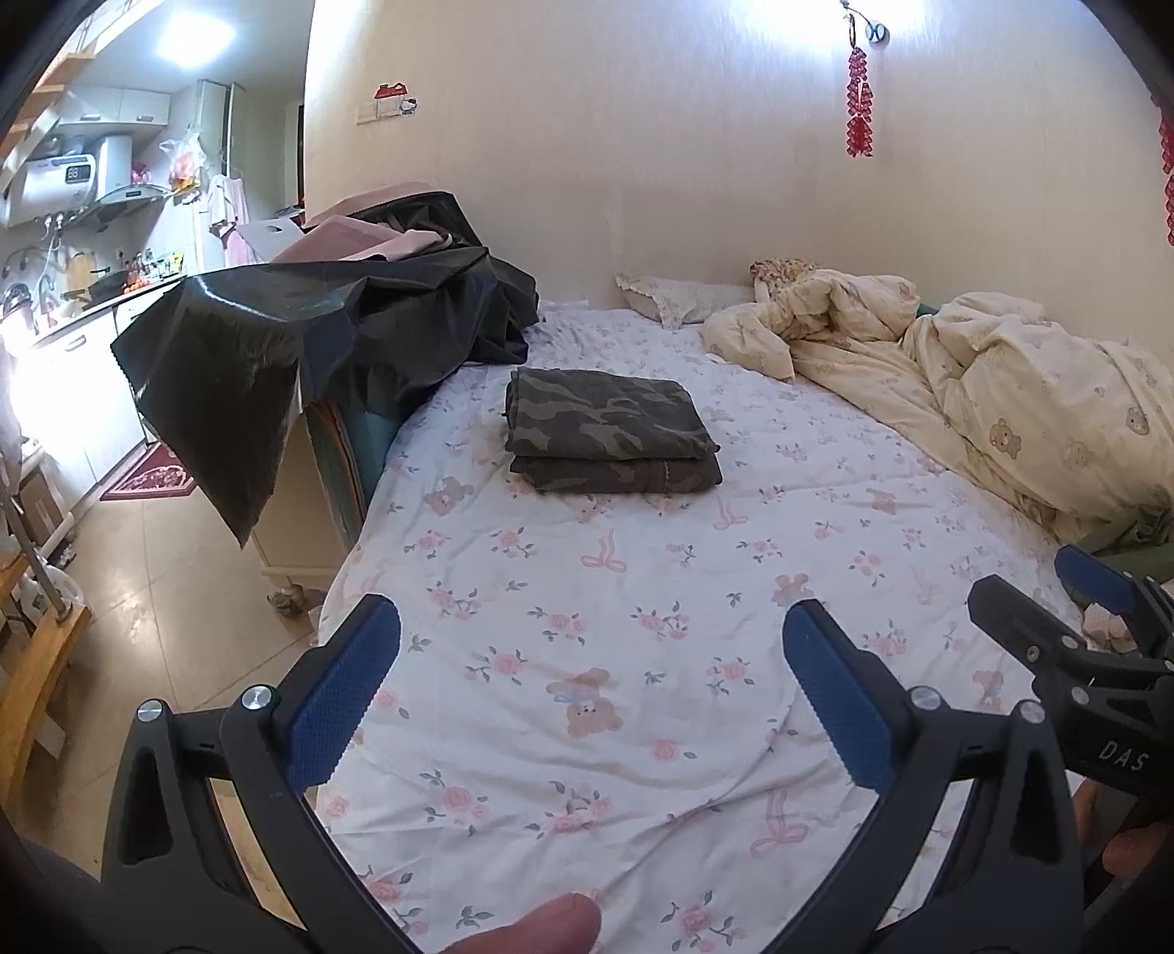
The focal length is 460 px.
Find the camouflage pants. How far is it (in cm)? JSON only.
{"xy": [608, 430], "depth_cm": 51.9}
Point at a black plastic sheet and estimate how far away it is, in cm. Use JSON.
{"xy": [293, 344], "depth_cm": 35.8}
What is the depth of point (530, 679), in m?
0.320
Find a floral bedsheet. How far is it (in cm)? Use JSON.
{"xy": [587, 646], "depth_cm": 35.4}
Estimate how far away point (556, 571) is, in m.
0.430
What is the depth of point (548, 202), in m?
1.371
